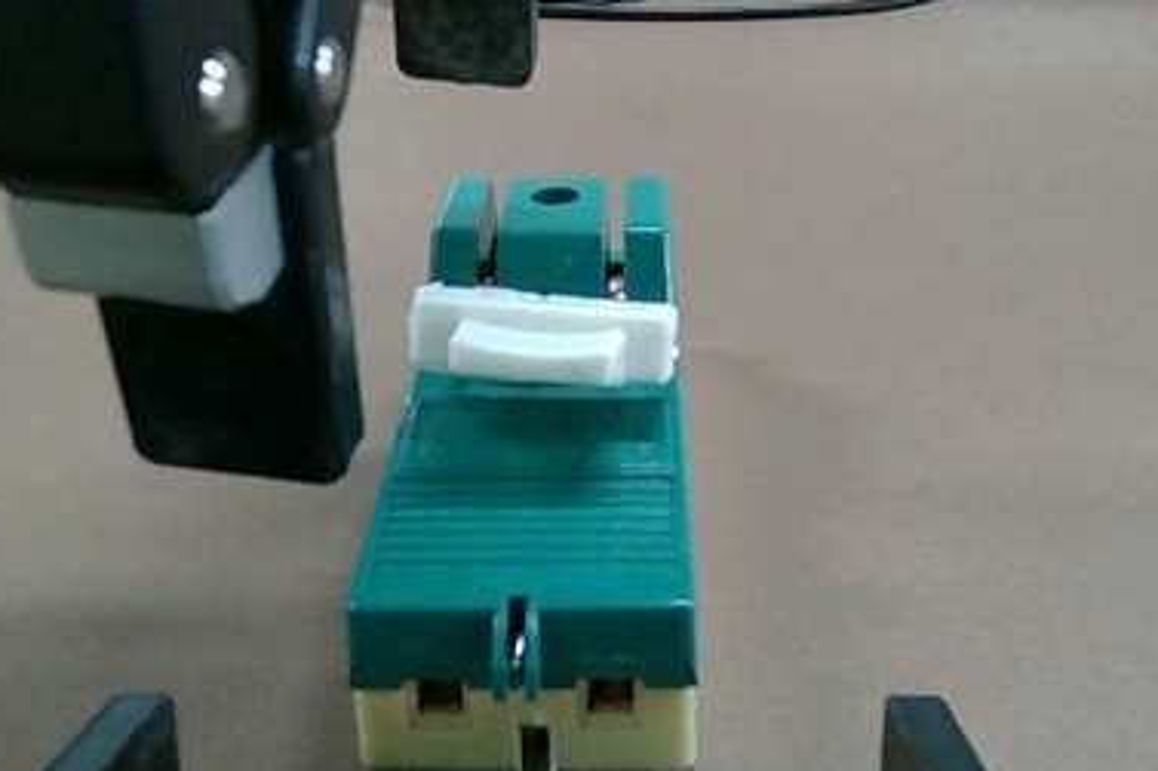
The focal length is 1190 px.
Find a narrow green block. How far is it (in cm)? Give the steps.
Position in the image: (529, 539)
Opposite edges: (382, 479), (689, 479)
Span in pixels = 689 - 382 = 307 px
Physical span ≈ 4.3 cm
Depth = focal length · physical span / span in pixels = 1190 · 4.3 / 307 = 16.7 cm
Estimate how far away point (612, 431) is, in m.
0.175
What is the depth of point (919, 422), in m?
0.233
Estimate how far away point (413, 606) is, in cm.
14.3
